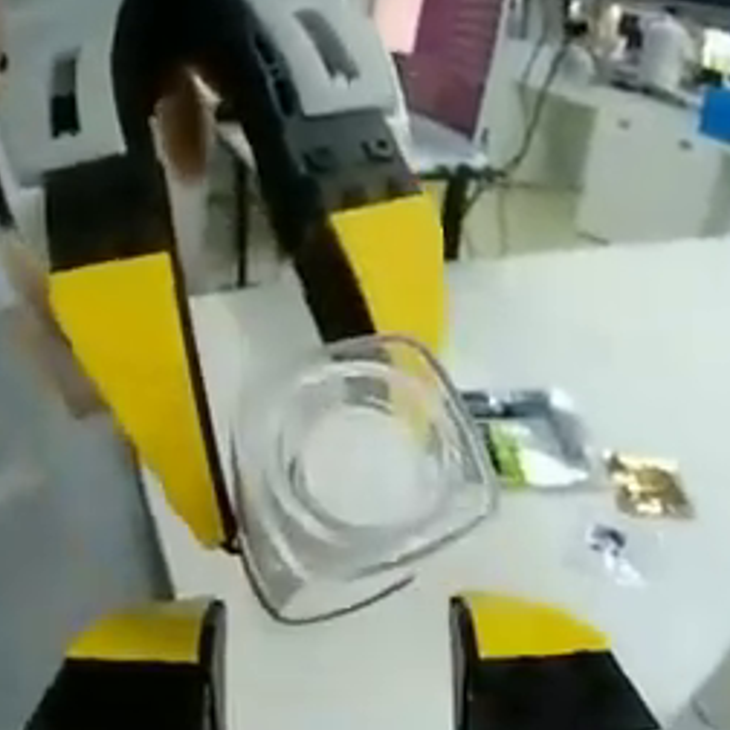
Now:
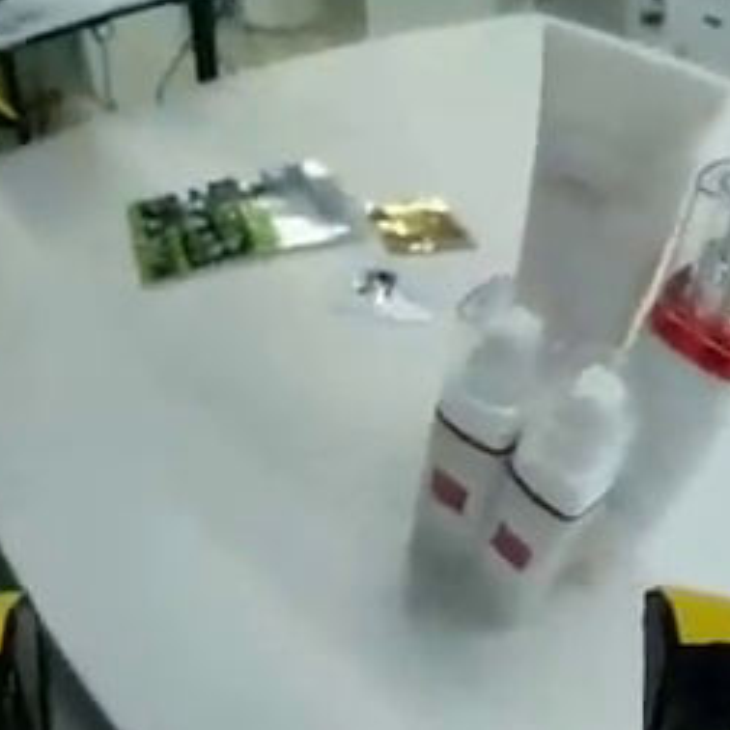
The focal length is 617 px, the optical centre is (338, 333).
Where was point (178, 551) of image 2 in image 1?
out of view
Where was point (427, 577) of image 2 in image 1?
out of view
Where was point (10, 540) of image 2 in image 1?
[234, 714]
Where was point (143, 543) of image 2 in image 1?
out of view
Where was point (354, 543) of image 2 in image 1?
out of view
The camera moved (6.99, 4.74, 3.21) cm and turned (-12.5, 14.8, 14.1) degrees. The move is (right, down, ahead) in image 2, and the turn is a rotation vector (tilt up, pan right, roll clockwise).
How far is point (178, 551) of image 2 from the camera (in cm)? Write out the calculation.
In image 1: out of view, so can't triangulate
Depth by eye ≈ 24.0 cm
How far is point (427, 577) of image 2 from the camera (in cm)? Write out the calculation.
In image 1: out of view, so can't triangulate
Depth by eye ≈ 23.3 cm
